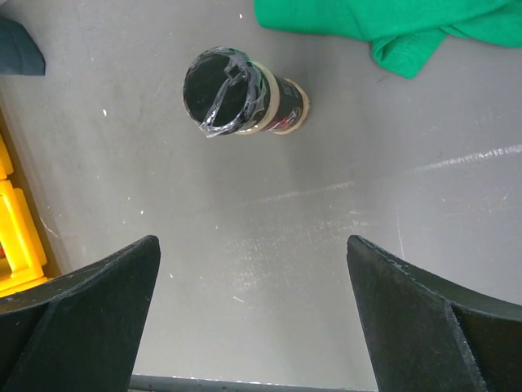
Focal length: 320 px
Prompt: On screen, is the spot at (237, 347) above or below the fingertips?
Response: below

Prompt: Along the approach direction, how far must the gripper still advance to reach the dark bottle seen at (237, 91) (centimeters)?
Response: 5.2 centimeters

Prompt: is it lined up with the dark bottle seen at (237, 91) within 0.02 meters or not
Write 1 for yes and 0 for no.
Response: 0

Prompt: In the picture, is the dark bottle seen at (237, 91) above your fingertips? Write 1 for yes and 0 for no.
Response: 1

